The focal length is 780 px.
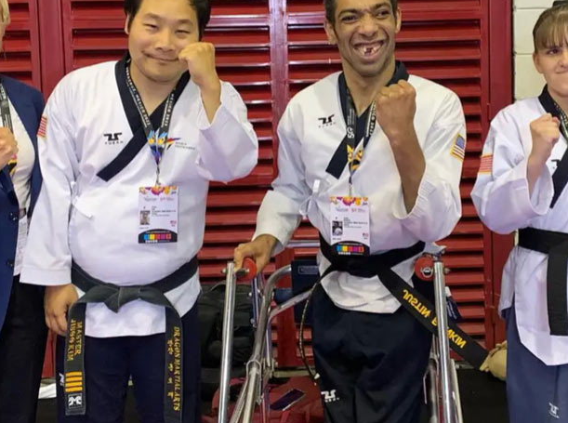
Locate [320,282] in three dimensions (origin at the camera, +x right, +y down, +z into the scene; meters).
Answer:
(0.12, 0.23, 2.53)

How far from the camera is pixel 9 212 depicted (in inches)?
99.0

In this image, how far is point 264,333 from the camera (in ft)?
8.76

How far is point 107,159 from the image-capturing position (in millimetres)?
2449

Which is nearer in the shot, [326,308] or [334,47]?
[326,308]

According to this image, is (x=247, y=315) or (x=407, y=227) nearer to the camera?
(x=407, y=227)

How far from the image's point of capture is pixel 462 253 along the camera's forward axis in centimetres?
475

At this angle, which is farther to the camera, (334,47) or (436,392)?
(334,47)

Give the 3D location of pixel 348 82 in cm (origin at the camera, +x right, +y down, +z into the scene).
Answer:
(20, -41, 248)

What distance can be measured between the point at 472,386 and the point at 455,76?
1.84 meters

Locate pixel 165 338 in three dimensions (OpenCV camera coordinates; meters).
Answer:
(-0.38, 0.41, 2.53)

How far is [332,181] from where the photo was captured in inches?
95.4

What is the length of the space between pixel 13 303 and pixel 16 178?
0.40m

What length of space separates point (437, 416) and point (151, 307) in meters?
0.97

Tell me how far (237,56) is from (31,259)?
8.54ft

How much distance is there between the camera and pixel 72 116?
2.49 metres

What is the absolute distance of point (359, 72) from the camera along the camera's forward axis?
2413 millimetres

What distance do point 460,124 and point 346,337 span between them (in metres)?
0.75

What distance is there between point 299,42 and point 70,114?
245cm

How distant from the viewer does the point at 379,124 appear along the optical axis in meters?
2.17

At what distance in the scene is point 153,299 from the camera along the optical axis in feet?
8.06
